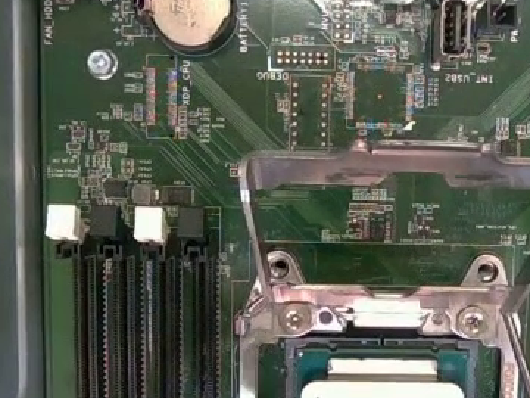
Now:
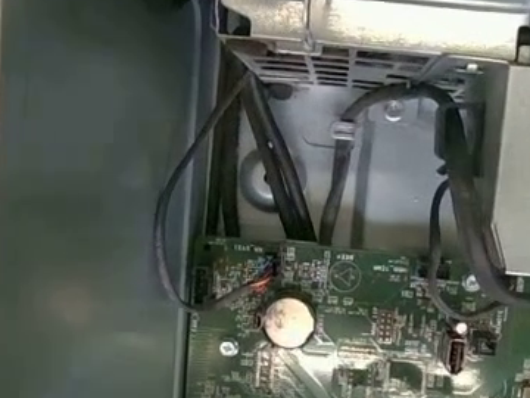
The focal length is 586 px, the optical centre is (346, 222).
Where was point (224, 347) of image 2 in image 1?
[96, 62]
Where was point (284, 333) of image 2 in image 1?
[185, 24]
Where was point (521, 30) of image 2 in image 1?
out of view
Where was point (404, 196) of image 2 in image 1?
out of view
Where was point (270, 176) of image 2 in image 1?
out of view
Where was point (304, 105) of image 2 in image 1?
out of view
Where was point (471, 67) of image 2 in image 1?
out of view
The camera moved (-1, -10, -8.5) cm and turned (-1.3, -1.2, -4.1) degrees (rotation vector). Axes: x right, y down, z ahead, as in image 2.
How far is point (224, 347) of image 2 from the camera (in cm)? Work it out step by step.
In image 1: (96, 62)
Lens distortion: small
Corrected for the turn = (96, 62) rotated by (1.3, 1.2, 4.1) degrees = (121, 32)
Parallax in y = 32 − 347 = -315 px
Pixels from centre = 32 − 222 = -190 px
Depth = (focal length × move down − pixels from centre × move ahead) ÷ parallax = (586 × (-10) − (-190) × (-8.5)) ÷ (-315) = (-5860 − 1615) ÷ (-315) = -7475 ÷ (-315) = 23.7 cm
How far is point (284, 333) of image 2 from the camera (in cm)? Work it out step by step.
In image 1: (185, 24)
Lens distortion: small
Corrected for the turn = (185, 24) rotated by (1.3, 1.2, 4.1) degrees = (212, 0)
Parallax in y = 0 − 333 = -333 px
Pixels from centre = 0 − 222 = -222 px
Depth = (focal length × move down − pixels from centre × move ahead) ÷ parallax = (586 × (-10) − (-222) × (-8.5)) ÷ (-333) = (-5860 − 1887) ÷ (-333) = -7747 ÷ (-333) = 23.3 cm
